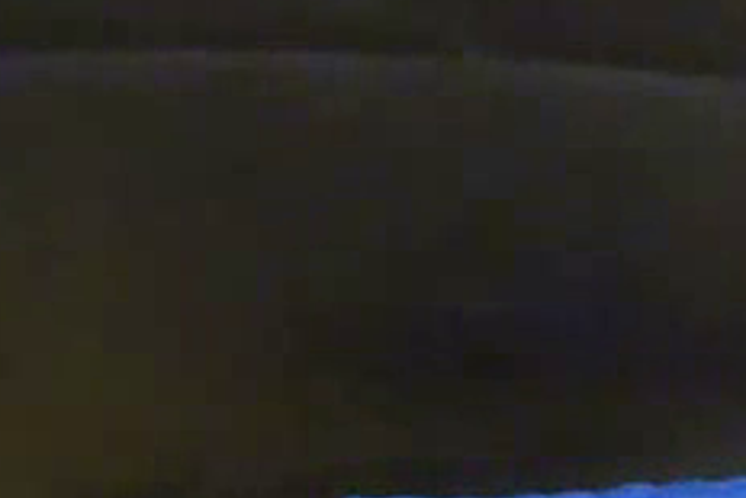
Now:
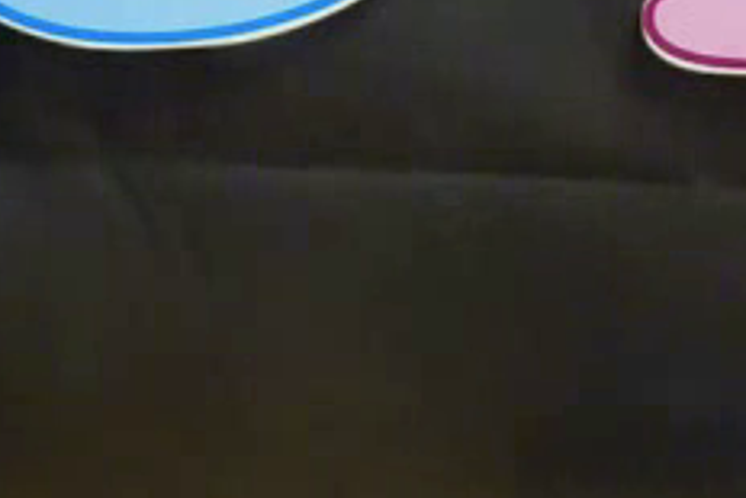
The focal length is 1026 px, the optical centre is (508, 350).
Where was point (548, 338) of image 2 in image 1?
[297, 234]
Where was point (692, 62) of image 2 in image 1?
out of view
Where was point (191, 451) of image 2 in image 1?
out of view
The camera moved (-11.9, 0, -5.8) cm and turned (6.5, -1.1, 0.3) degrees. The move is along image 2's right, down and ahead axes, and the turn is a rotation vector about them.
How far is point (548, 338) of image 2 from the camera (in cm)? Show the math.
Match in image 1: (297, 234)
Lens distortion: too large to triangulate
Estimated depth ≈ 57.4 cm
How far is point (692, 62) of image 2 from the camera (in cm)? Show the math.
Match in image 1: out of view, so can't triangulate
Estimated depth ≈ 53.9 cm
